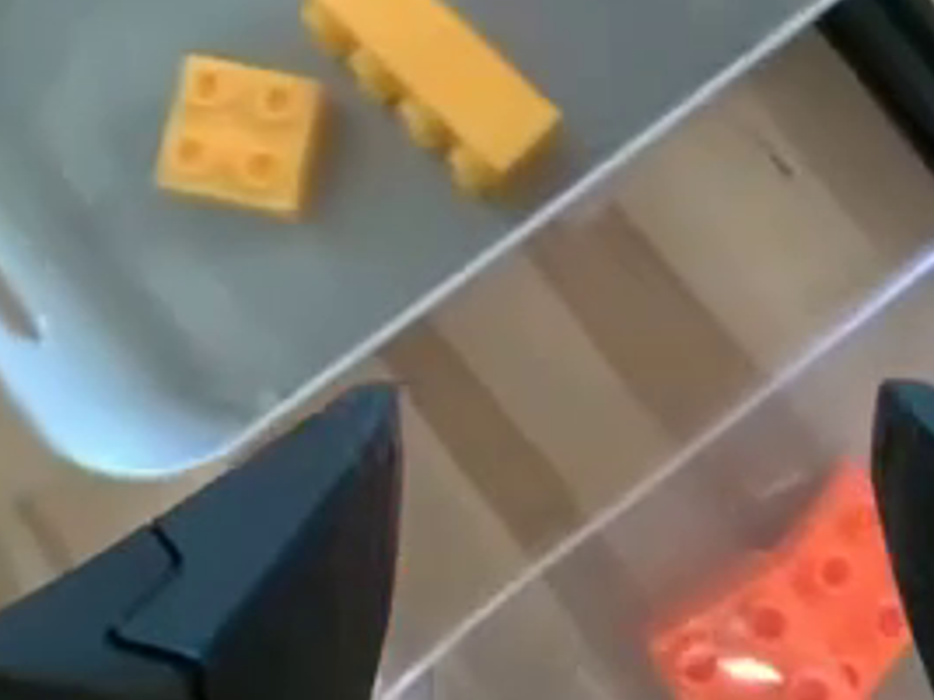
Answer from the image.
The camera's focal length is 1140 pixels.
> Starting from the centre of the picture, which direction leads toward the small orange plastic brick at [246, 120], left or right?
left
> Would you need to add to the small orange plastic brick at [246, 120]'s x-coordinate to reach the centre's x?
yes
